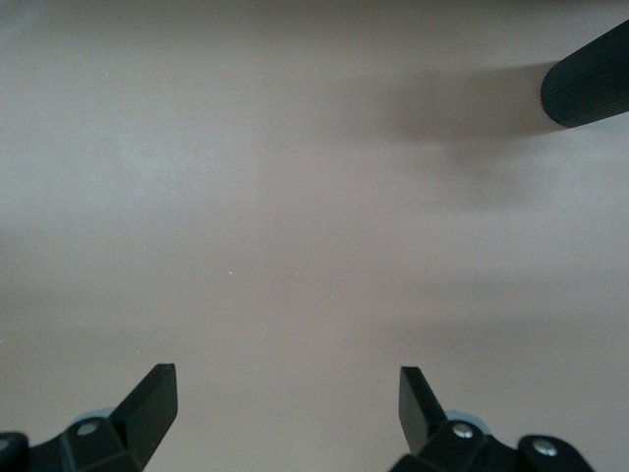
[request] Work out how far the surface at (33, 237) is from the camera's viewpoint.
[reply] 0.565 meters, roughly.
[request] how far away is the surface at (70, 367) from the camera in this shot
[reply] Estimated at 0.583 meters.
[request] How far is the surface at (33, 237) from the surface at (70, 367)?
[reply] 0.206 meters or so.
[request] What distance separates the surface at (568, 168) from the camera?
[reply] Maybe 0.548 meters.
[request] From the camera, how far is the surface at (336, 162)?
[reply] Looks like 0.550 meters.
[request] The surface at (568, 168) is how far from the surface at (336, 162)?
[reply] Straight line: 0.337 meters.
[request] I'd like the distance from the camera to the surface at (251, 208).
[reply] About 0.558 meters from the camera.
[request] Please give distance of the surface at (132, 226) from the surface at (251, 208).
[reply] My estimate is 0.180 meters.
